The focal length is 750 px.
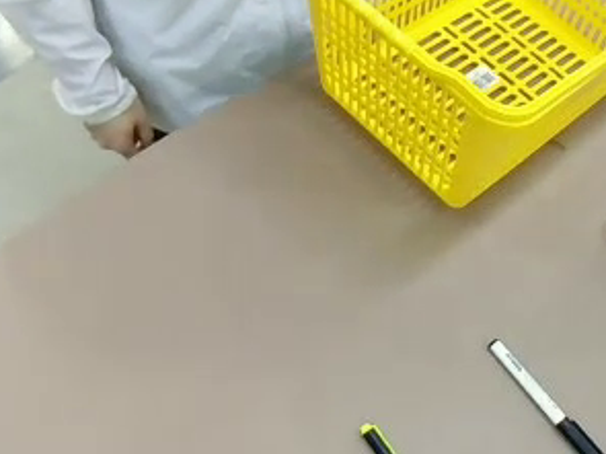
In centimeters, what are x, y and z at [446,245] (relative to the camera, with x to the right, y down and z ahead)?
(12.6, 1.6, 64.6)

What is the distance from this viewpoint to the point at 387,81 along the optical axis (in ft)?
1.912

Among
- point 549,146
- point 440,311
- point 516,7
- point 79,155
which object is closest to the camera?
point 440,311

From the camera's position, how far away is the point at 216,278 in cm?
62.5

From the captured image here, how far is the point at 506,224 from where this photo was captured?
0.660 meters

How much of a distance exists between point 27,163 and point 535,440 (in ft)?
5.004

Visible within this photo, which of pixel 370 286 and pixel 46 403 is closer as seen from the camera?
pixel 46 403

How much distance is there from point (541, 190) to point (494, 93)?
117 mm

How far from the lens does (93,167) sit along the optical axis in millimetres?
1762

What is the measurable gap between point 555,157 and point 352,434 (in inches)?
13.50

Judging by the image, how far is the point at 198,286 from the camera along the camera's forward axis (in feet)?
2.033

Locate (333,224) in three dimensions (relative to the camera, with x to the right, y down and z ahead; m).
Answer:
(0.027, -0.002, 0.653)

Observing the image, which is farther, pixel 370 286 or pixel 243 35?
pixel 243 35

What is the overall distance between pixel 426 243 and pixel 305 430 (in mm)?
198

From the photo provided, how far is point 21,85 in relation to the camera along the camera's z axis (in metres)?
1.897

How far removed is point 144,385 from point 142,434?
40 mm

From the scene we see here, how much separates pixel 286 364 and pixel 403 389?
9.6 cm

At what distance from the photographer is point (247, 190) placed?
668mm

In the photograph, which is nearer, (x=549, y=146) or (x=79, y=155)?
(x=549, y=146)

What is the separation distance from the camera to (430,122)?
57.0 cm

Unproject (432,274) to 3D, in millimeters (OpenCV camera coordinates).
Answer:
(111, 40, 631)

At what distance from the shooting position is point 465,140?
1.794ft

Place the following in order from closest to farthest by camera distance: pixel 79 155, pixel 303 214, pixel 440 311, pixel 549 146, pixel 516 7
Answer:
pixel 440 311 → pixel 303 214 → pixel 549 146 → pixel 516 7 → pixel 79 155
